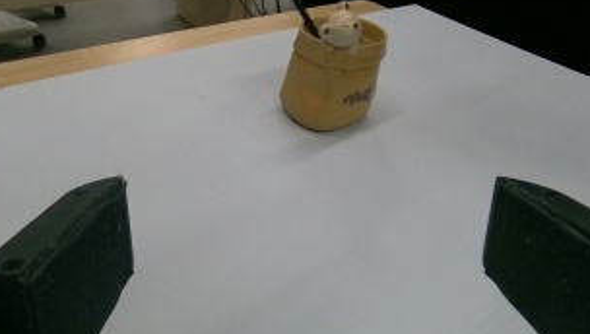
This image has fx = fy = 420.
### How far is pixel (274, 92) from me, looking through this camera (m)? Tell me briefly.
In camera coordinates, pixel (274, 92) has a depth of 0.42 m.

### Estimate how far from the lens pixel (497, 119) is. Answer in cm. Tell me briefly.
Relative to the camera, pixel (497, 119) sits at a depth of 43 cm.

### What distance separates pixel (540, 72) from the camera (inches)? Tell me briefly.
Seen from the camera, pixel (540, 72) lies at a depth of 21 in.

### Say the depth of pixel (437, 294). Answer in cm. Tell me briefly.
Pixel (437, 294) lies at roughly 25 cm from the camera.

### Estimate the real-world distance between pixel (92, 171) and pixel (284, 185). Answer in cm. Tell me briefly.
The distance separating pixel (92, 171) and pixel (284, 185) is roughly 14 cm.

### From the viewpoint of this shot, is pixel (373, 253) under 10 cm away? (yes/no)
no

